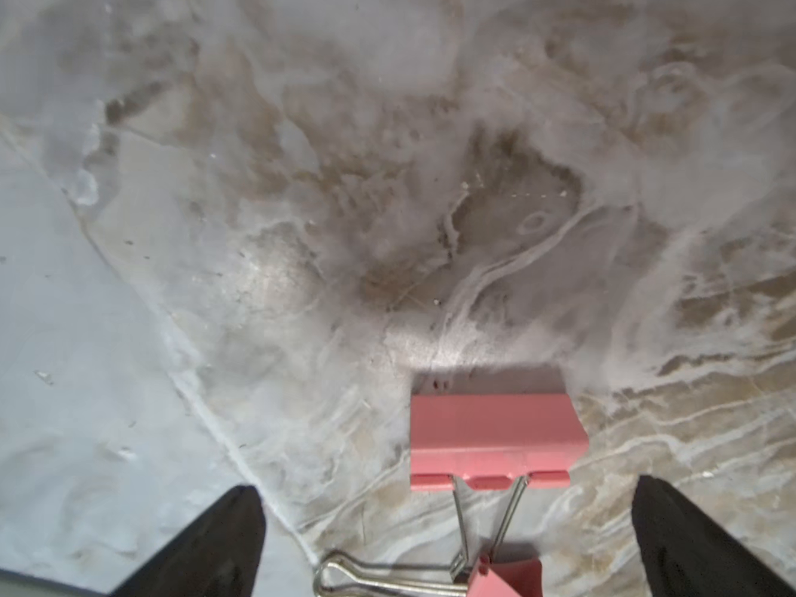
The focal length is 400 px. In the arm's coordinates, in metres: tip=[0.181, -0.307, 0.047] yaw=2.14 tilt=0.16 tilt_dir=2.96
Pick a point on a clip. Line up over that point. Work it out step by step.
Clip: pixel (492, 438)
Going straight down, the gripper lands at: (439, 432)
Offset right in the image ~ 0.016 m
Offset up in the image ~ -0.002 m
Image right, in the arm's axes = (cos(yaw), sin(yaw)) = (cos(2.14), sin(2.14)) = (-0.539, 0.842)
Image up, in the arm's axes = (-sin(yaw), cos(yaw)) = (-0.842, -0.539)
Move = offset right * image right + offset up * image up = 0.016 * (-0.539, 0.842) + (-0.002) * (-0.842, -0.539) = (-0.007, 0.015) m
Target = tip + move = (0.181, -0.307) + (-0.007, 0.015) = (0.174, -0.292) m
Length of the move = sqrt((-0.007)**2 + 0.015**2) = 0.017 m
Already lined up (within 0.02 m)? 0.017 < 0.02, so yes
